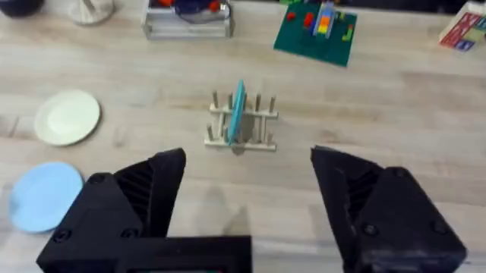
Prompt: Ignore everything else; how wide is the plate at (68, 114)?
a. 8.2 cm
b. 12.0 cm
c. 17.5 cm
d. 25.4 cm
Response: b. 12.0 cm

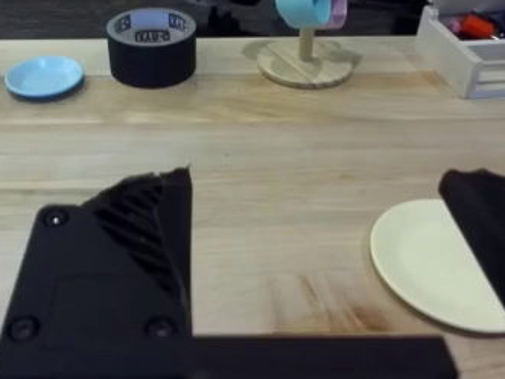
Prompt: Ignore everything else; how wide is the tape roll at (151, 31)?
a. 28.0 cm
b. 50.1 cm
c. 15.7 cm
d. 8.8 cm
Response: d. 8.8 cm

